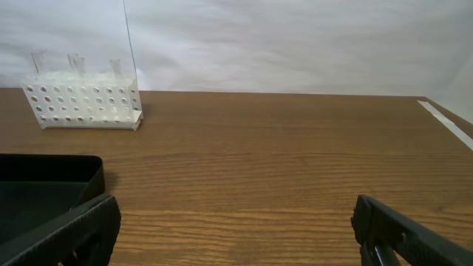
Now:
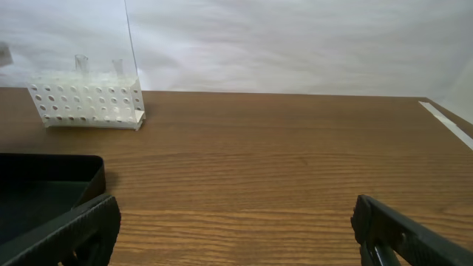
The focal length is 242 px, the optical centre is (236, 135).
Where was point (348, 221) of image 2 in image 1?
[348, 220]
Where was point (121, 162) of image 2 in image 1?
[120, 162]
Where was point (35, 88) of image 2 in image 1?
[30, 89]
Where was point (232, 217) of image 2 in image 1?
[231, 217]
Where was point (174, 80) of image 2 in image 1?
[172, 81]
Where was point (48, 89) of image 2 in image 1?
[44, 90]
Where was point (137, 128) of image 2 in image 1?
[135, 128]
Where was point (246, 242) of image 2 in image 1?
[245, 242]
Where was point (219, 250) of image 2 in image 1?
[218, 250]
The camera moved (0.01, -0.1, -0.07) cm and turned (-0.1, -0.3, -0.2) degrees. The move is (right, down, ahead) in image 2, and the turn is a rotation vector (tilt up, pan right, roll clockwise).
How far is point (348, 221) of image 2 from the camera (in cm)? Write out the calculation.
Same point in image 1: (348, 220)
Lens distortion: small
With the camera's turn undone = (348, 220) rotated by (0.1, 0.3, 0.2) degrees = (349, 220)
Parallax in x = 349 - 348 = 1 px, too small to triangulate
Depth ≈ 30.6 cm
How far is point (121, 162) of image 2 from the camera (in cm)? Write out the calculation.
Same point in image 1: (120, 162)
Lens distortion: small
With the camera's turn undone = (120, 162) rotated by (0.1, 0.3, 0.2) degrees = (121, 161)
Parallax in y = 161 - 162 = -1 px, too small to triangulate
Depth ≈ 38.1 cm
